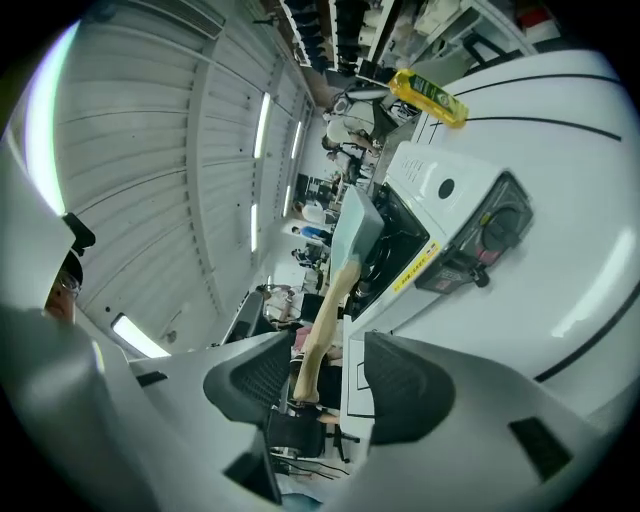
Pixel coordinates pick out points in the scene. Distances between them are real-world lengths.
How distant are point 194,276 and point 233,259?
144.8cm

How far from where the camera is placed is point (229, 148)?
221.6cm

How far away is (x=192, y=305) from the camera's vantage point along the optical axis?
7.816ft

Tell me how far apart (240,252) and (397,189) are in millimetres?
4593

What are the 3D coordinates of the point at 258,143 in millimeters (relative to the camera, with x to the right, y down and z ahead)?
(-1258, -2255, 2411)

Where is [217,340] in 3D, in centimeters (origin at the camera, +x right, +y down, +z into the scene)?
(-266.3, 207.6, 309.8)

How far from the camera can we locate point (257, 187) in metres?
3.749

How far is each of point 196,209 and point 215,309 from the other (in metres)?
2.635

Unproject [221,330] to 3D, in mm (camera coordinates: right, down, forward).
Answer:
(-2669, 1899, 3333)

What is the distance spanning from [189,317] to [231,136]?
3.579 meters

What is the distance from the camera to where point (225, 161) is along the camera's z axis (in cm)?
226.6

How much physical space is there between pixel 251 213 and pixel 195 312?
2.504 meters

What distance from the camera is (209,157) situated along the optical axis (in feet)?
6.070

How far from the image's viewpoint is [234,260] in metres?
3.830

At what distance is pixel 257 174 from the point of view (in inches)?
139.22

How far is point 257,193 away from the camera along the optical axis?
384.4 cm

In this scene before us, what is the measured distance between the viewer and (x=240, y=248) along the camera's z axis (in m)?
4.030
